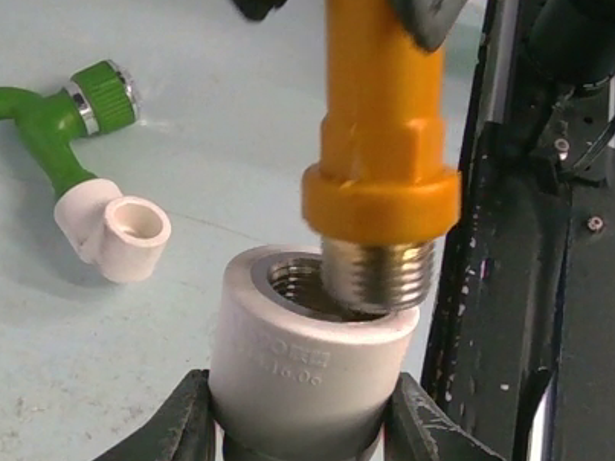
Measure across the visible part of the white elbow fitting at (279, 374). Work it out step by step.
Real size ≈ 3.3 cm
Edges: (212, 352), (381, 409)
Apparent size = sqrt((381 - 212)^2 + (409 - 352)^2) = 178 px
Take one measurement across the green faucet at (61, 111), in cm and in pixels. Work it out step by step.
Real size ≈ 6.7 cm
Edges: (25, 144), (115, 65)
Apparent size = sqrt((115 - 25)^2 + (144 - 65)^2) = 120 px
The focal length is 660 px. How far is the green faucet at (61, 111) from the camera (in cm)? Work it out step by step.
Distance = focal length * real size / apparent size = 660 * 6.7 / 120 = 36.9 cm
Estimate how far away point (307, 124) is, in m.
0.424
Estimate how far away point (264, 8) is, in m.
0.100
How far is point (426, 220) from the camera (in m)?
0.105
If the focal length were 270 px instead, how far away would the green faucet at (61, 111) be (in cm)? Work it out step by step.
Distance = focal length * real size / apparent size = 270 * 6.7 / 120 = 15.1 cm
